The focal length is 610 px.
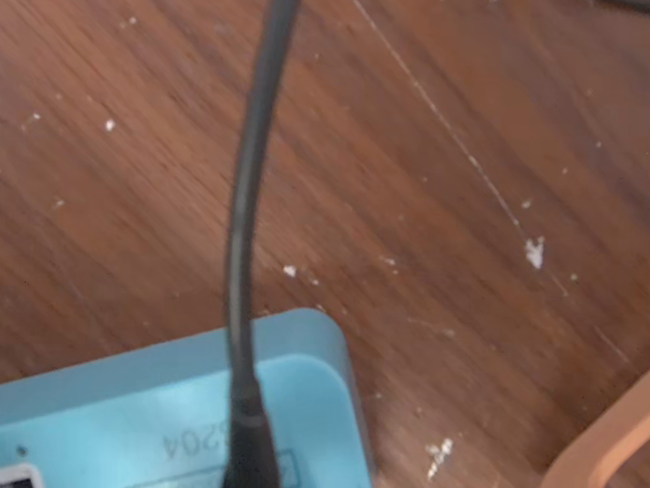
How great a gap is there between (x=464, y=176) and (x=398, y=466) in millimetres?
66

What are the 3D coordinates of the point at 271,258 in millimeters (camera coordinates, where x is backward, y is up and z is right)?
(-143, -3, -13)

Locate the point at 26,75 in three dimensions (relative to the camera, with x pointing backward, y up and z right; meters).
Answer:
(-0.135, 0.037, -0.070)

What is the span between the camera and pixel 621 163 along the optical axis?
0.146 meters

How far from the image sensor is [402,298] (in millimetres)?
147

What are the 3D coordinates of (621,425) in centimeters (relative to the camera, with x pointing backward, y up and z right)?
(-14.5, -3.7, 6.4)

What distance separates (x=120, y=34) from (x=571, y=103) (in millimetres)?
102

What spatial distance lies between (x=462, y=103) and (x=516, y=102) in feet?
0.038

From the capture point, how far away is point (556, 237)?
14.7 centimetres

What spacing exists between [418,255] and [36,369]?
0.095 m

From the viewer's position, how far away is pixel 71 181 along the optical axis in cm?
13.8

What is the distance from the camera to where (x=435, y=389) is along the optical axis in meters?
0.150

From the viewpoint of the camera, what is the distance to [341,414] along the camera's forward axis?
0.363 ft

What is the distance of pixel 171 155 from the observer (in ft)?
0.456

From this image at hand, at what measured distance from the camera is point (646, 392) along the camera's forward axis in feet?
0.479

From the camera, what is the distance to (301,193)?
0.142 meters

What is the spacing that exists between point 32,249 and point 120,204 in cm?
2.4

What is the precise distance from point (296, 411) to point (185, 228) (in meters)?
0.052
